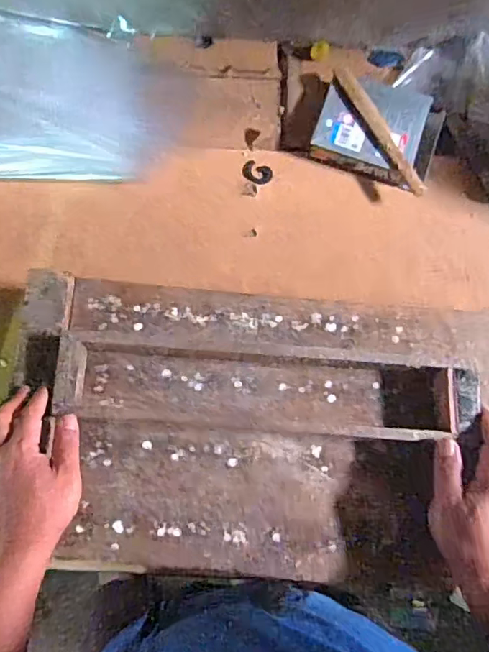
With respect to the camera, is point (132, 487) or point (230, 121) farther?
point (230, 121)

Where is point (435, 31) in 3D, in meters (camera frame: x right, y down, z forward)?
(0.264, -0.414, 0.790)

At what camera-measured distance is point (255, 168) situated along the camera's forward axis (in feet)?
2.388

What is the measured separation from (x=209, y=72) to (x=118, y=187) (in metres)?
0.227

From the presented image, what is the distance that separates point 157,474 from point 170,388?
9.1 cm

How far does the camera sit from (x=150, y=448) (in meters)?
0.543

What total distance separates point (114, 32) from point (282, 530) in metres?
0.705

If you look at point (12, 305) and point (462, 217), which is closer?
point (12, 305)

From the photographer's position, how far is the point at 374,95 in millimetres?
771

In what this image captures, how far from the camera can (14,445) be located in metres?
0.457

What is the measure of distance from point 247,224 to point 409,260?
21.3 centimetres

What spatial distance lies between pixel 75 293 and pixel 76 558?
27.6 cm

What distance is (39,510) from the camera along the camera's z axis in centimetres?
44.2

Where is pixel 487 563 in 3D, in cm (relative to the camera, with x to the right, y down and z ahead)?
(20.8, 20.6, 47.7)

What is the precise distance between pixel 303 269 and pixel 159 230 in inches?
7.60

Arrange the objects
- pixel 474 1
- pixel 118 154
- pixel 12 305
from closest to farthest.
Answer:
pixel 12 305, pixel 118 154, pixel 474 1

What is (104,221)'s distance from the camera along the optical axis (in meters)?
0.670

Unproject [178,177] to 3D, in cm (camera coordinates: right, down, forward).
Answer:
(-9.0, -19.6, 70.1)

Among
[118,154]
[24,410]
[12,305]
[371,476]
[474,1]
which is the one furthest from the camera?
[474,1]

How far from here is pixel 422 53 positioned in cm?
80.9

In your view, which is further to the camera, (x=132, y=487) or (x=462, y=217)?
(x=462, y=217)

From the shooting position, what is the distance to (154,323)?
58.5 cm

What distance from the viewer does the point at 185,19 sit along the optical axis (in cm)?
75.3
